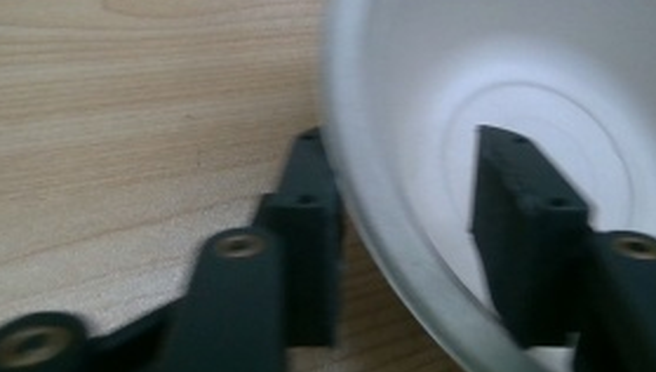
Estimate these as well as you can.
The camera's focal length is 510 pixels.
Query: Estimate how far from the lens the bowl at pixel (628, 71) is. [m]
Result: 0.146 m or so.
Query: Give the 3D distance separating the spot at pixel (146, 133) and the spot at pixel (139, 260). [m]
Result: Best guess: 0.032 m.
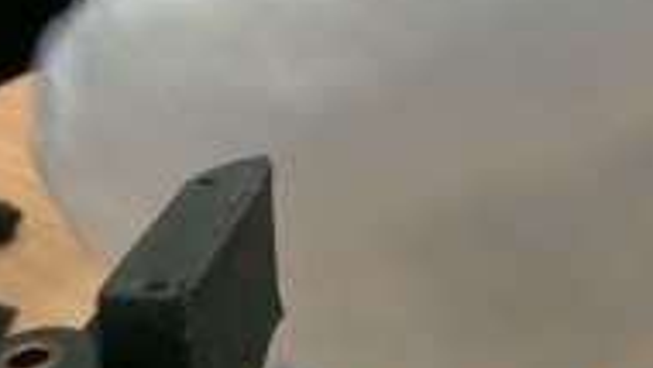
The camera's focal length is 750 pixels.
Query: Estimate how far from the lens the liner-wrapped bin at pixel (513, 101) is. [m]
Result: 0.116 m or so.
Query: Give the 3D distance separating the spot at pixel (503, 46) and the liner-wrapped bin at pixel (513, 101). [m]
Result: Best guess: 0.010 m.
